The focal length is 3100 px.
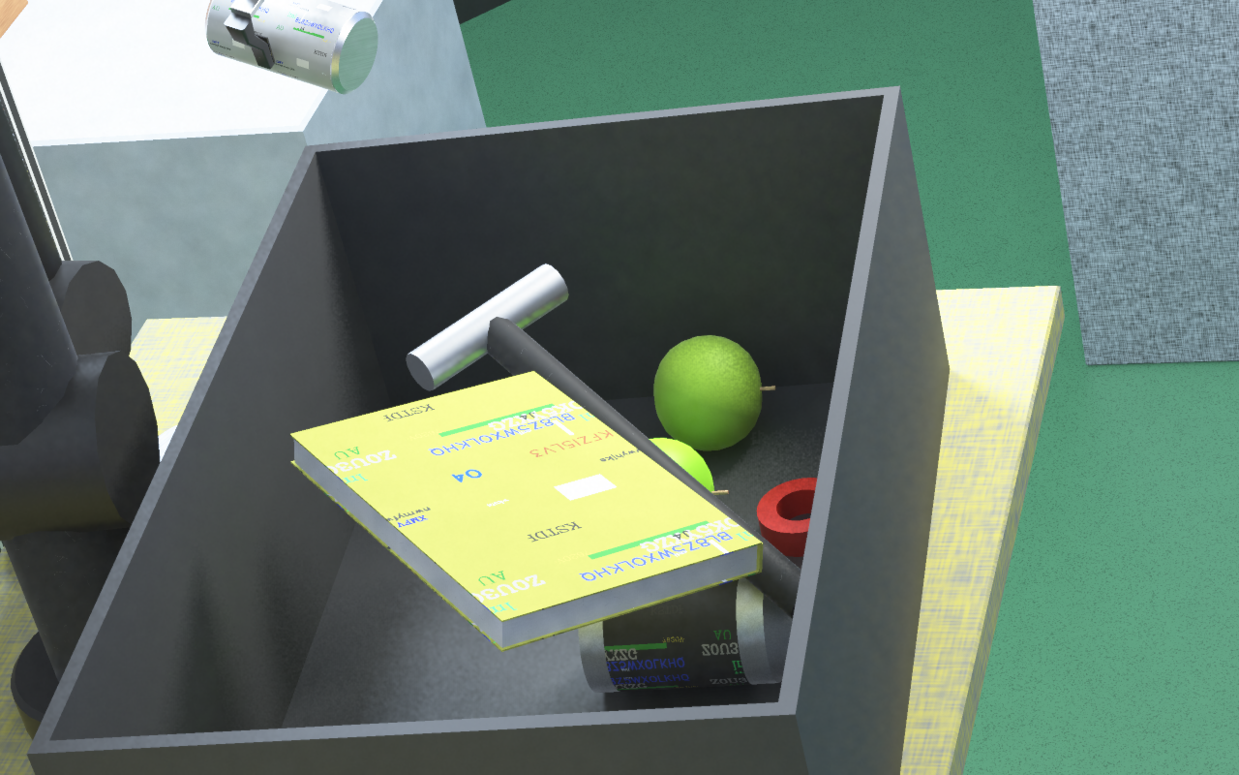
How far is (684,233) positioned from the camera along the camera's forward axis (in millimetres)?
2046

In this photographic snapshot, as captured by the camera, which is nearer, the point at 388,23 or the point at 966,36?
the point at 388,23

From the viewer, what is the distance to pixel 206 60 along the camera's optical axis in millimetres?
2959

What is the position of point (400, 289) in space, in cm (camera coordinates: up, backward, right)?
(6.7, -210.8, -14.9)

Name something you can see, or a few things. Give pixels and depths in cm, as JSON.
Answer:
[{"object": "book", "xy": [524, 509], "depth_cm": 173.2}]

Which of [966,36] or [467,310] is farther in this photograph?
[966,36]

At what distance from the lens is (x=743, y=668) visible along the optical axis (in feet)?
5.964

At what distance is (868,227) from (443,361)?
273 millimetres

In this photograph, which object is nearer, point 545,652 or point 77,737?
point 77,737

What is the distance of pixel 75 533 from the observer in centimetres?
186.1

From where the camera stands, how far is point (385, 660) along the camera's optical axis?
6.383 ft

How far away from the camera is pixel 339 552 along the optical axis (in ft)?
6.690

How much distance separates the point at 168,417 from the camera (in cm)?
223.9

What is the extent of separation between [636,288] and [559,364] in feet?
0.652

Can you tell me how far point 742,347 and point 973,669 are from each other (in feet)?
1.140

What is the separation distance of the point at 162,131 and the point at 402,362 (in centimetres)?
79.3

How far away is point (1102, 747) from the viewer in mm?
3001

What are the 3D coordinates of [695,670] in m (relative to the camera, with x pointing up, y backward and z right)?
(-0.166, -1.824, 0.045)
